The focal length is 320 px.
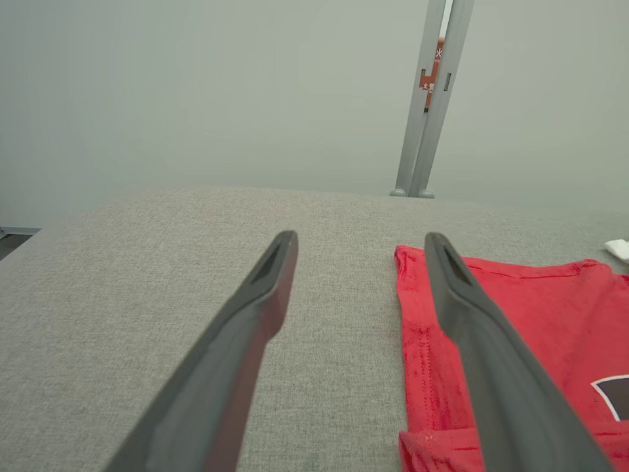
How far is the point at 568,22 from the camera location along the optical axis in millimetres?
523

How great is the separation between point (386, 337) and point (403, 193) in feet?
1.861

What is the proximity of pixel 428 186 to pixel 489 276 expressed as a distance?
49.9 cm

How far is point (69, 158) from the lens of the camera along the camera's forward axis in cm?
72.3

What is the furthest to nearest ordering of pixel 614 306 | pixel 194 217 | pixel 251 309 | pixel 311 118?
1. pixel 311 118
2. pixel 194 217
3. pixel 614 306
4. pixel 251 309

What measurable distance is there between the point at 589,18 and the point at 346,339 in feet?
2.482

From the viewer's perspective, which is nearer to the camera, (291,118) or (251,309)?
(251,309)

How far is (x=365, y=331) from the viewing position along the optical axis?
0.235 m

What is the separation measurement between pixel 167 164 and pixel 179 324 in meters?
0.573

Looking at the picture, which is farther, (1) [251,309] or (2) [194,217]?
(2) [194,217]

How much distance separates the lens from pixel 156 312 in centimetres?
25.2

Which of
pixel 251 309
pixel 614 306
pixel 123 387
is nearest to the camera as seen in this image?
pixel 251 309

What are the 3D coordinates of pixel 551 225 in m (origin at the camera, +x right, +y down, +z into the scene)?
(0.304, -0.013, 0.373)

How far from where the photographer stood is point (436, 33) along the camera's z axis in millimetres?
554

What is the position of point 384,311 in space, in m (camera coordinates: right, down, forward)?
(0.056, 0.060, 0.249)

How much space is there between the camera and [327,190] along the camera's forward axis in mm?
745

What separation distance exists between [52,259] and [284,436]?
0.888 feet

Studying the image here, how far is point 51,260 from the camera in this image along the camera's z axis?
1.015 feet

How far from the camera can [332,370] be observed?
210mm

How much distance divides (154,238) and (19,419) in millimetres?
173

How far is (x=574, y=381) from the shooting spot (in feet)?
0.641

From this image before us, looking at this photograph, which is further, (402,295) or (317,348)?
(402,295)

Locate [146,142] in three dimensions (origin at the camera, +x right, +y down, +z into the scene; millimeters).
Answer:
(-349, -197, 697)
